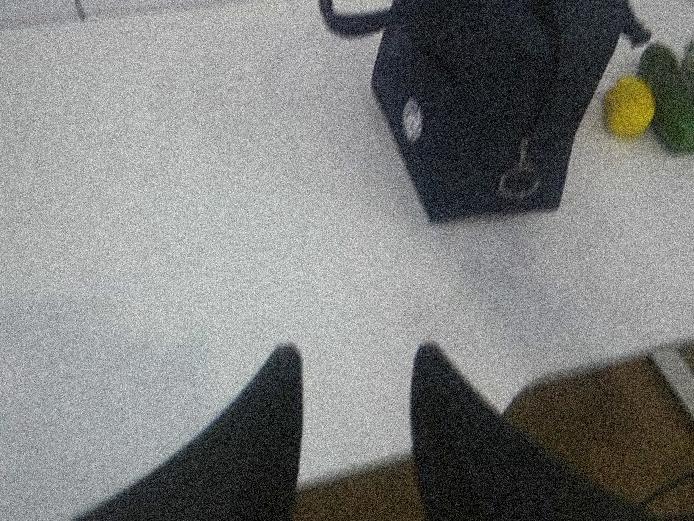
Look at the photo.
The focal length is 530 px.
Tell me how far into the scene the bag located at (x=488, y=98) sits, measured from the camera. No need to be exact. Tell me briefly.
34 cm.
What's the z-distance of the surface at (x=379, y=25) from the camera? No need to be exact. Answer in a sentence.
The camera is 36 cm from the surface at (x=379, y=25).
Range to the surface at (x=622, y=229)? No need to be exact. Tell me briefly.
Close to 43 cm.
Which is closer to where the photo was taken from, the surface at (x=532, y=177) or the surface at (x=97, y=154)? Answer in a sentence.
That would be the surface at (x=532, y=177).
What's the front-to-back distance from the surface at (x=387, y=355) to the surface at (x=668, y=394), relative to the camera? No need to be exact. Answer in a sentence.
I'd say 71 cm.
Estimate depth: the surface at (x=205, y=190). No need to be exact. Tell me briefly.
43 cm, roughly.
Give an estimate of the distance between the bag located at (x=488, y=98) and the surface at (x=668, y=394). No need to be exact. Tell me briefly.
~98 cm
